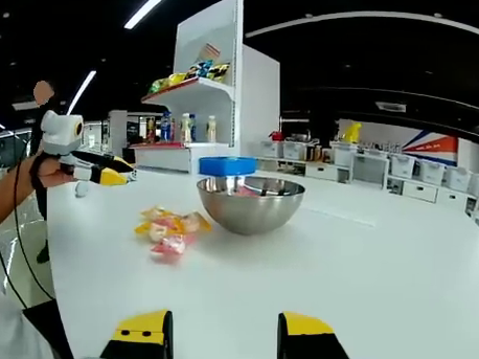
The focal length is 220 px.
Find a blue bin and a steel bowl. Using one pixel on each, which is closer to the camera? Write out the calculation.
Blue bin: at (215, 166), depth: about 109.0 cm
Steel bowl: at (248, 205), depth: about 32.1 cm
Compare the depths: 32.1 < 109.0
Answer: steel bowl
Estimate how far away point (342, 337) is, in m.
0.164
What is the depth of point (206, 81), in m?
1.068
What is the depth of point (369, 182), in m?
2.014
